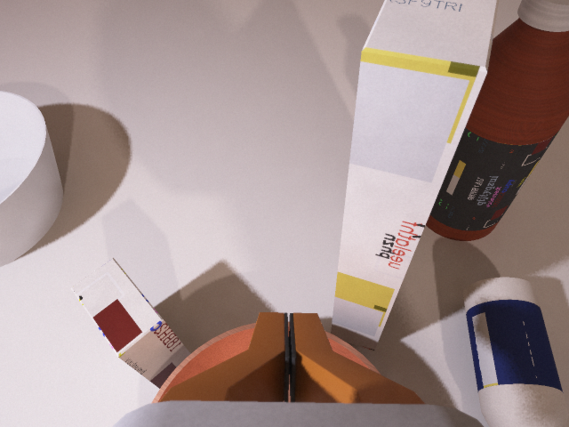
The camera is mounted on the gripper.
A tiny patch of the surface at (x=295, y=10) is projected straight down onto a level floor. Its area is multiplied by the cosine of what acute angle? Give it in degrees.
0
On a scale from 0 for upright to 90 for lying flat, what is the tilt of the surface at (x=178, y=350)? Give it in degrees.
0
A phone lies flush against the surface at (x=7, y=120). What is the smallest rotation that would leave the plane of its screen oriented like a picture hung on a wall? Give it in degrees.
16
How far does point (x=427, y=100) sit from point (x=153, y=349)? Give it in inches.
8
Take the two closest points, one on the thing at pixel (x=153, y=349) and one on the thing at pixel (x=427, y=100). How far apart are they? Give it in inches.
4
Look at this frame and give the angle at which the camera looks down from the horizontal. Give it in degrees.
55
